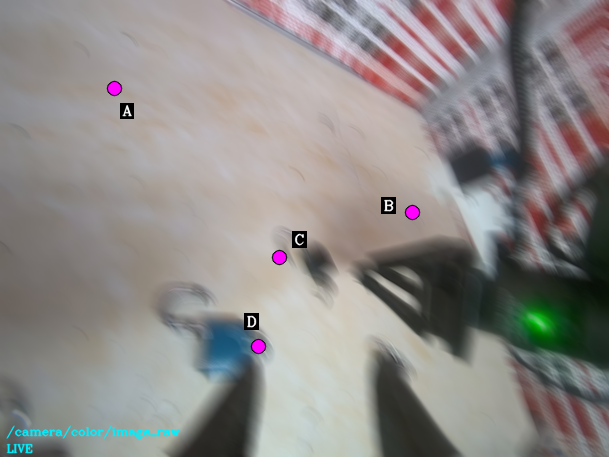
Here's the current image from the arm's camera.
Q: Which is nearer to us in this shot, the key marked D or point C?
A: The key marked D.
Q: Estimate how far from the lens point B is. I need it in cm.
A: 48.2 cm.
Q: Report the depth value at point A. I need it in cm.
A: 24.4 cm.
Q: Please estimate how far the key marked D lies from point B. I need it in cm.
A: 37.3 cm.
